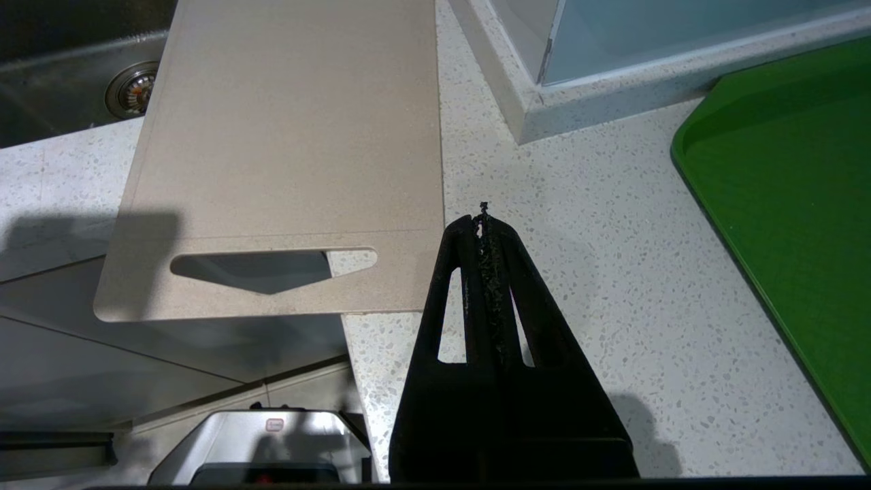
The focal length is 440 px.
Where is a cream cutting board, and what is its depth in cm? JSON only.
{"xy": [285, 136], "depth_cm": 36.5}
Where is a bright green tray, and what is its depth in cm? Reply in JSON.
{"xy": [789, 177], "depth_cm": 34.9}
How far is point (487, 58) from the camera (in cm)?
36.5
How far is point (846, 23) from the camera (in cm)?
36.3
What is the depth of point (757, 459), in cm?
26.8
